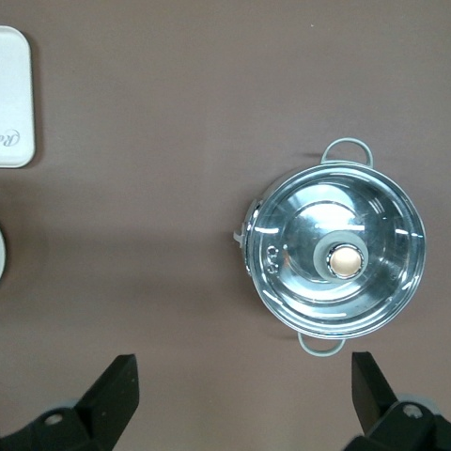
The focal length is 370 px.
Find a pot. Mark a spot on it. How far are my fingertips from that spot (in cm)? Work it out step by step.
Where the fingertips would meet: pixel (245, 359), depth: about 16.4 cm
Pot: pixel (333, 237), depth: about 46.5 cm
Ahead = object depth - fingertip depth = 46.5 - 16.4 = 30.1 cm
Right of the fingertips: about 9.2 cm
Down from the fingertips: about -4.7 cm
Straight-line distance = sqrt(ahead^2 + right^2 + down^2) = sqrt(30.1^2 + 9.2^2 + (-4.7)^2) = 31.8 cm
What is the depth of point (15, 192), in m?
0.603
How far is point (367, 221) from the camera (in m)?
0.577
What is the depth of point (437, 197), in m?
0.606
